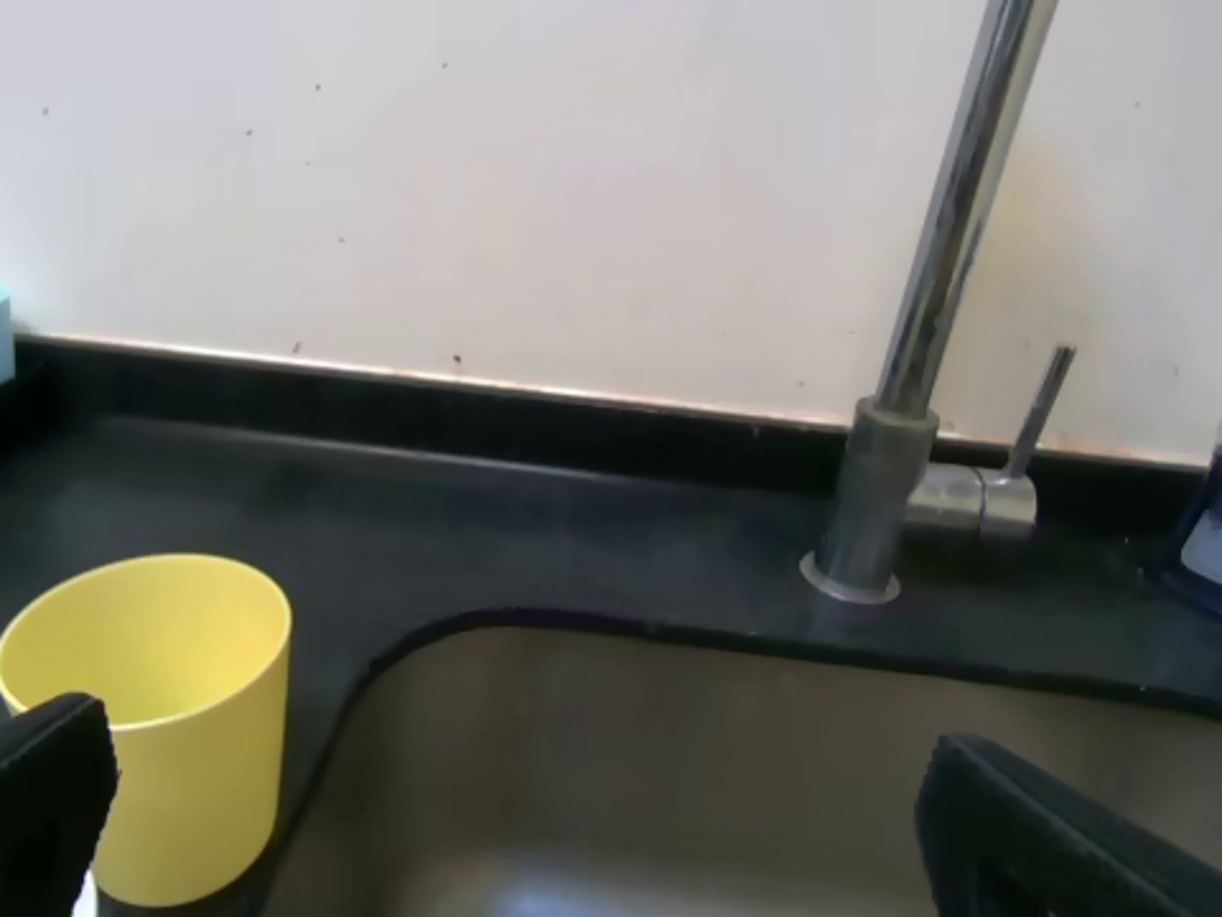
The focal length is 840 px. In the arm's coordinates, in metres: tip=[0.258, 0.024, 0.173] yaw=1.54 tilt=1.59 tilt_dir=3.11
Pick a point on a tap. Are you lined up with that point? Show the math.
Tap: pixel (938, 255)
Spot straight below the gripper: below the picture
Offset right in the picture ≈ 0.172 m
Offset up in the picture ≈ 0.278 m
Picture right, in the arm's axes = (cos(yaw), sin(yaw)) = (cos(1.54), sin(1.54)) = (0.031, 1.000)
Picture up, in the arm's axes = (-sin(yaw), cos(yaw)) = (-1.000, 0.031)
Move = offset right × picture right + offset up × picture up = 0.172 × (0.031, 1.000) + 0.278 × (-1.000, 0.031) = (-0.273, 0.181) m
Goal = tip + move = (0.258, 0.024) + (-0.273, 0.181) = (-0.015, 0.205) m
Length of the move = √((-0.273)² + 0.181²) = 0.328 m
Lined up (within 0.02 m)? 0.328 ≥ 0.02, so no
